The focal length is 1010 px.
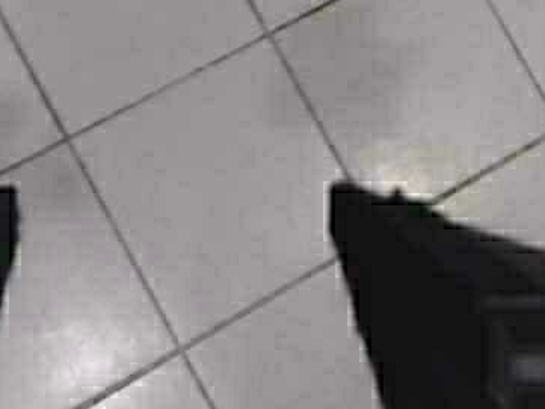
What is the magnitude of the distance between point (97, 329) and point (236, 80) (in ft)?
1.067

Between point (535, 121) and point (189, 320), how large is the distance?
0.479 meters

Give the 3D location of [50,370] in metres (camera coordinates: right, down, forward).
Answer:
(-0.243, 0.182, 1.087)

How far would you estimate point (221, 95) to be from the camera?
114.9 centimetres

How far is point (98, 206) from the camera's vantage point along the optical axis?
111.0 centimetres

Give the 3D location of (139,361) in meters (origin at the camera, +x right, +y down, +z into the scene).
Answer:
(-0.147, 0.174, 1.107)

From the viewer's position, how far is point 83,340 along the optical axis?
1.097 meters

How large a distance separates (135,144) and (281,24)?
0.223m

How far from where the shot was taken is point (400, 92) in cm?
119.5

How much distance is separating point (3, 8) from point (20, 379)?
415 mm

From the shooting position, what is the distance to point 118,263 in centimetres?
111.1

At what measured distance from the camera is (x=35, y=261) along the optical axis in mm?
1092

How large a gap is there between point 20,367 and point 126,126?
0.959ft

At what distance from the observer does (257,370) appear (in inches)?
44.67

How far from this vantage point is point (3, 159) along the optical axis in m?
1.093

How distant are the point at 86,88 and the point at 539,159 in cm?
54.4

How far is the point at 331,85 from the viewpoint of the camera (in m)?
1.178

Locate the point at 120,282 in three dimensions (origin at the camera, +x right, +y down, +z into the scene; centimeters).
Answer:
(-17.0, 8.8, 111.0)
